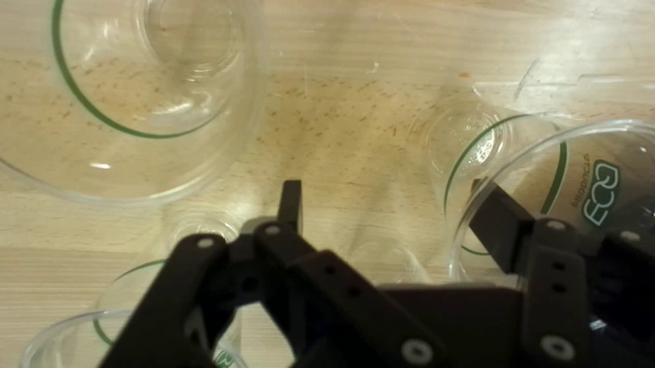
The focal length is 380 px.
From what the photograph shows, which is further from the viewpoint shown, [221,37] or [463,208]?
[463,208]

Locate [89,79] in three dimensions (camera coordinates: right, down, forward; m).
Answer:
(-0.133, -0.059, 0.210)

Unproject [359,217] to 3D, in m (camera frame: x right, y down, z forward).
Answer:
(0.020, 0.021, 0.247)

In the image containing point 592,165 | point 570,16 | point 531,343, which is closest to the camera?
point 531,343

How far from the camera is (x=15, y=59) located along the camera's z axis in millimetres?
205

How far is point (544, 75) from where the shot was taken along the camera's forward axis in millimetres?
215

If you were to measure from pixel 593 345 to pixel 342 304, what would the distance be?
0.169ft

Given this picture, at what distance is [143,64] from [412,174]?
16.8cm

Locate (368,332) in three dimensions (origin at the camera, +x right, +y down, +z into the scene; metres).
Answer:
(0.007, 0.028, 0.071)

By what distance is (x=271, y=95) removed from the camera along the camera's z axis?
0.707ft

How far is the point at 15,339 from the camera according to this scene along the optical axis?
0.924 feet

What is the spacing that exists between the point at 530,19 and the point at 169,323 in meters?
0.224

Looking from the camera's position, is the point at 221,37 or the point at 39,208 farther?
the point at 39,208

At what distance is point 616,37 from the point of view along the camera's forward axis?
208 millimetres

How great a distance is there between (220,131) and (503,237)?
161mm

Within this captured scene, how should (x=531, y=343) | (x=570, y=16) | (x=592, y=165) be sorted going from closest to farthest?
(x=531, y=343)
(x=570, y=16)
(x=592, y=165)

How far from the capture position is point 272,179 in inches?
9.25

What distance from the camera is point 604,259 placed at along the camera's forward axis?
0.370 feet

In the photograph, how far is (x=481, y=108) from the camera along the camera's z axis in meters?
0.221

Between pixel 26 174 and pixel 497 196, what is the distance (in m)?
0.263

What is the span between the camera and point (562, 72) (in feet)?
0.703

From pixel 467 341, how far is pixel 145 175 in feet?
0.695

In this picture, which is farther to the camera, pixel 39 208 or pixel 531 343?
pixel 39 208
